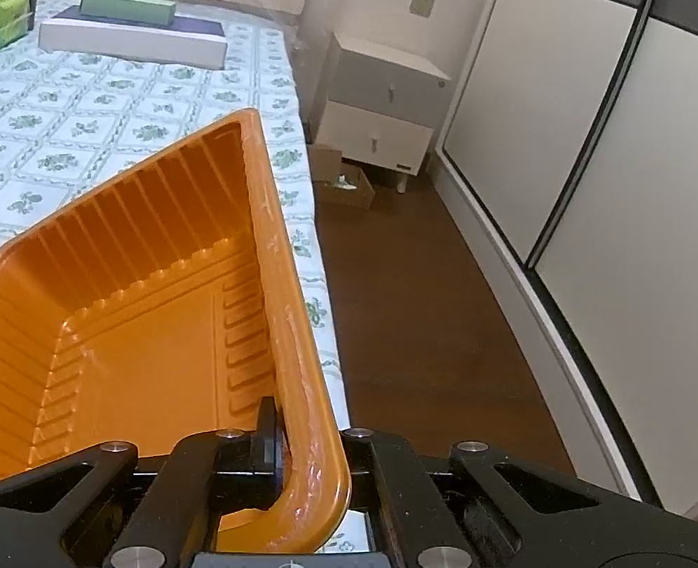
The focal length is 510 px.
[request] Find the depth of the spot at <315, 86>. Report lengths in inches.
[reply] Approx. 74.1 inches.
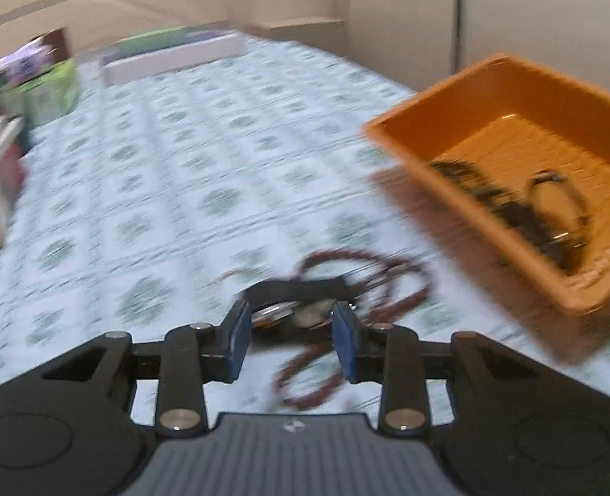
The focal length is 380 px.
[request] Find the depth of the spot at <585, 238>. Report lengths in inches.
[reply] Approx. 9.1 inches.
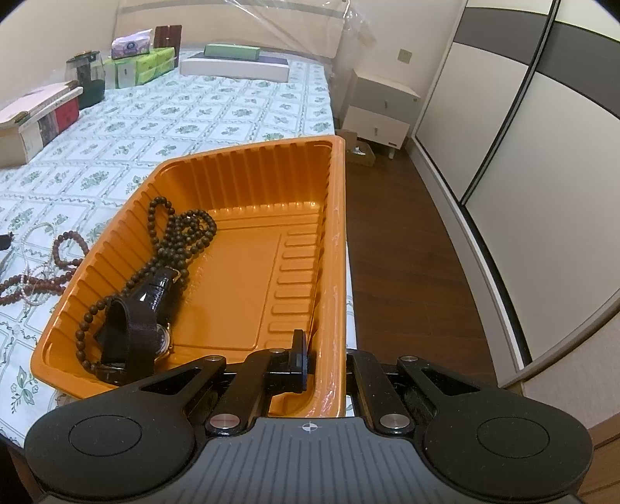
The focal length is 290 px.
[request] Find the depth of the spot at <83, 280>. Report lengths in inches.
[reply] Approx. 6.9 inches.
